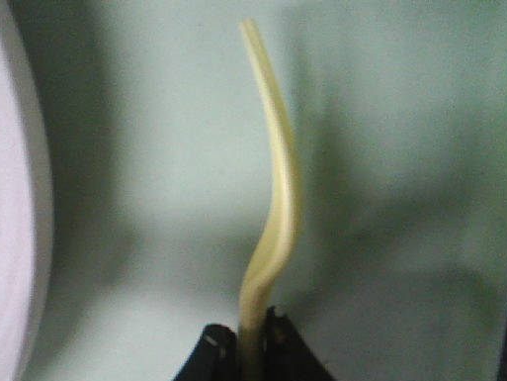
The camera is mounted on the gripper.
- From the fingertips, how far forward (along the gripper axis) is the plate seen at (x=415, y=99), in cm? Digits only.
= 1.7
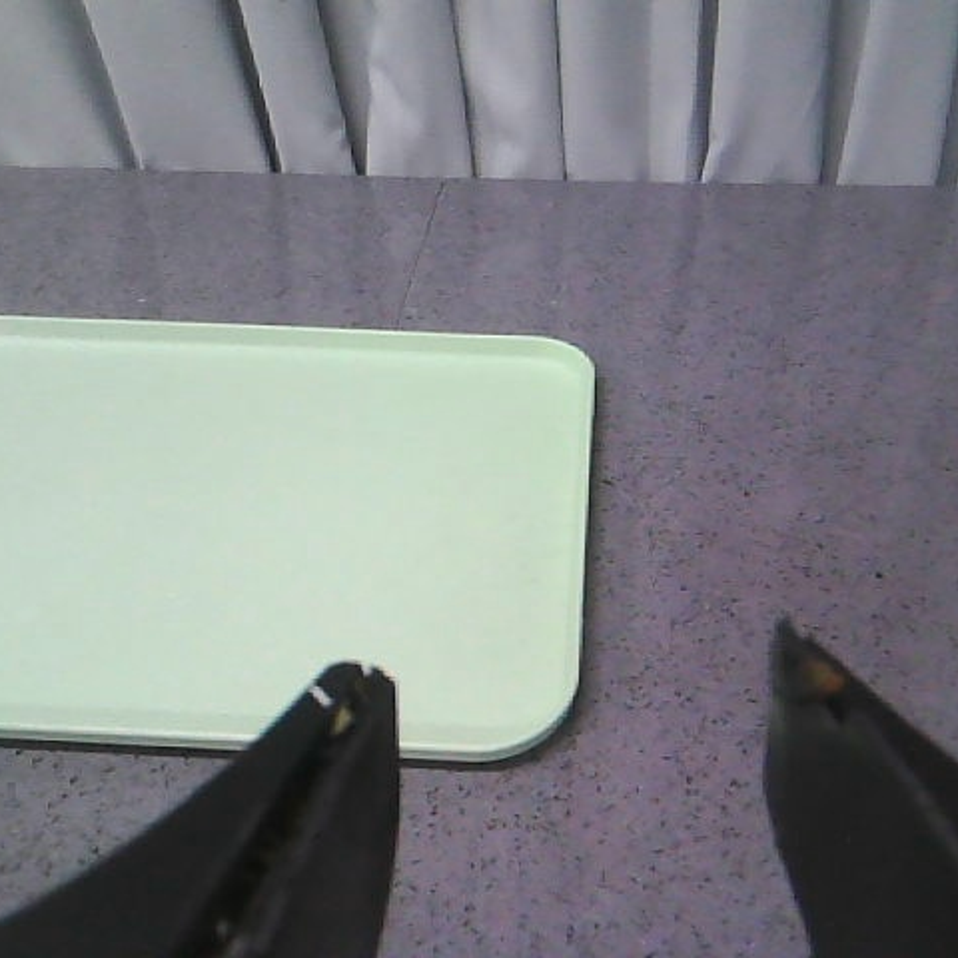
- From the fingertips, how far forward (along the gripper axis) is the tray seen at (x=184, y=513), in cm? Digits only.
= 29.8
